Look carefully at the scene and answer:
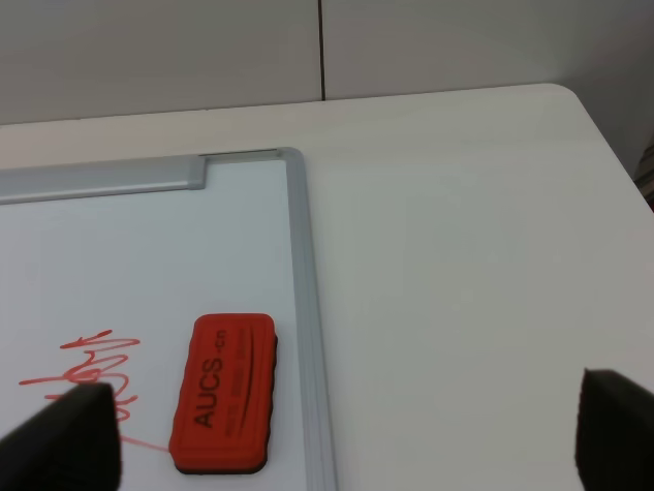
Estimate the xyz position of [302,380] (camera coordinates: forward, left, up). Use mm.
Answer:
(423, 17, -91)

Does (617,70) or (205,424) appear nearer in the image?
(205,424)

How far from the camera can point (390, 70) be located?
0.644 metres

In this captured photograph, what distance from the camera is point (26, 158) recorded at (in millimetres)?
603

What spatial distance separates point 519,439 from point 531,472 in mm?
22

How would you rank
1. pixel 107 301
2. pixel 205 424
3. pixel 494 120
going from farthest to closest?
pixel 494 120 > pixel 107 301 > pixel 205 424

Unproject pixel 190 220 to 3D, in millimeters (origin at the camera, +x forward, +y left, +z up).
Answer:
(534, 115, 21)

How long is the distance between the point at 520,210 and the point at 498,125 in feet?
0.403

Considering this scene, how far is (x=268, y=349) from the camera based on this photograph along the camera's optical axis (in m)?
0.419

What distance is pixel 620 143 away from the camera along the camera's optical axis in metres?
0.750

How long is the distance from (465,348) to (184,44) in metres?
0.387

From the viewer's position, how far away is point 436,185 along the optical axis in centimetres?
56.1

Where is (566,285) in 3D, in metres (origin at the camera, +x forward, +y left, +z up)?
(0.476, -0.181, -0.030)

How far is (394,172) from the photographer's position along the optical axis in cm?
57.6

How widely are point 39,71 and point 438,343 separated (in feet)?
1.489

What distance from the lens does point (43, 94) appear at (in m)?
0.625

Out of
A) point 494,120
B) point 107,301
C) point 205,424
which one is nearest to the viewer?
point 205,424

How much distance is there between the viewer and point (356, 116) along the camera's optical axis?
25.18 inches

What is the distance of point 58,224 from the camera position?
53.4 centimetres

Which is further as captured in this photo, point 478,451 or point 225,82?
point 225,82

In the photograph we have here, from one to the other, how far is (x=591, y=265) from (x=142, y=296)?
0.346 m

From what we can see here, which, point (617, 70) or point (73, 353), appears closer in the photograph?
point (73, 353)

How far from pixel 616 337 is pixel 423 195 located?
0.193m
